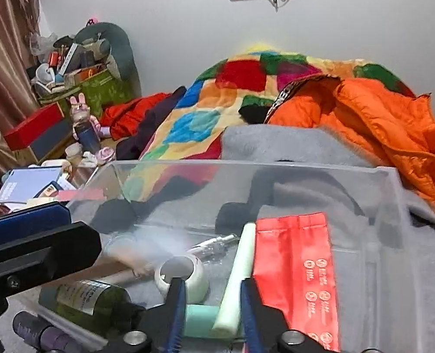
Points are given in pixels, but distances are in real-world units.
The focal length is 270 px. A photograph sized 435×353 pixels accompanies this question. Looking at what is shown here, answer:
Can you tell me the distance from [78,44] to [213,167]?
189.4 cm

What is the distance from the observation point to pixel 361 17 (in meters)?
1.187

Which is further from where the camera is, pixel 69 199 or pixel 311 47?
pixel 311 47

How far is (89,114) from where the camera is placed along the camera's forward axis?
44.09 inches

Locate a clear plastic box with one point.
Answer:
(388, 193)

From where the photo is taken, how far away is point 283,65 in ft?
2.517

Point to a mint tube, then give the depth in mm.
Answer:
(199,318), 155 mm

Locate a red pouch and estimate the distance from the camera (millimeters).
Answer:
(296, 275), 154 millimeters

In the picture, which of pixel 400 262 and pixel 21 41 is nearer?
pixel 400 262

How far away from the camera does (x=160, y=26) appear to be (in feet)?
5.146

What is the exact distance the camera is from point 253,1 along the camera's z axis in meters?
1.338

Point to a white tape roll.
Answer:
[182, 273]

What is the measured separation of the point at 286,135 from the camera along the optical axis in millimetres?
373

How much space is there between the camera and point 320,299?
13.7 cm

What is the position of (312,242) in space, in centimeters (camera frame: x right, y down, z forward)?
(6.4, 4.3, 16.8)

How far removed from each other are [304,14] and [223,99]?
3.467 ft

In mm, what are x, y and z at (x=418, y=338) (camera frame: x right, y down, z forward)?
(83, 61, 71)

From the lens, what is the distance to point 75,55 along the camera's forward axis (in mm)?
1554

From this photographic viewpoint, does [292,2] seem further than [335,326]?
Yes

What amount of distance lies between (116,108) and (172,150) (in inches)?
31.34

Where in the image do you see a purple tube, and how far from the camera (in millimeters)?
[40,334], 151 millimeters

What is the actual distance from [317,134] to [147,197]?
26.7 centimetres

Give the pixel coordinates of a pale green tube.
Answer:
(237, 280)
